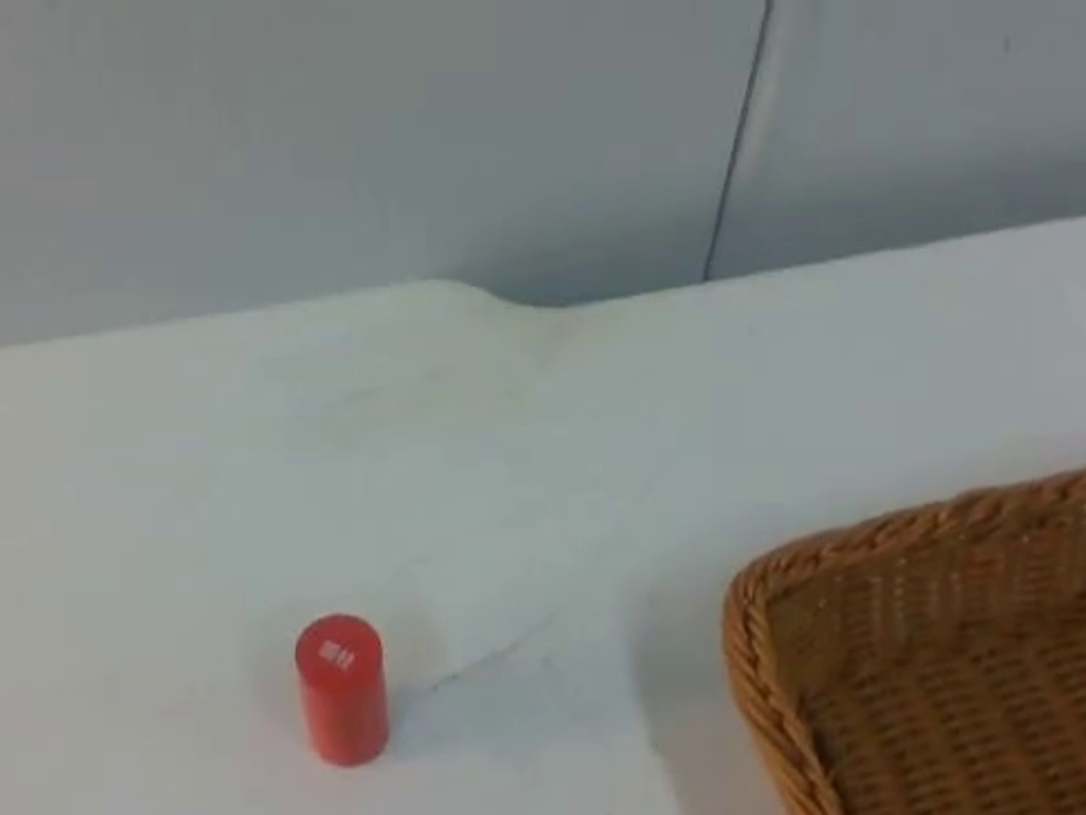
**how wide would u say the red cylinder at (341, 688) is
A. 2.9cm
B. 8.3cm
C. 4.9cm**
A

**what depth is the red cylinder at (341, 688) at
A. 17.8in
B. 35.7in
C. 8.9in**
A

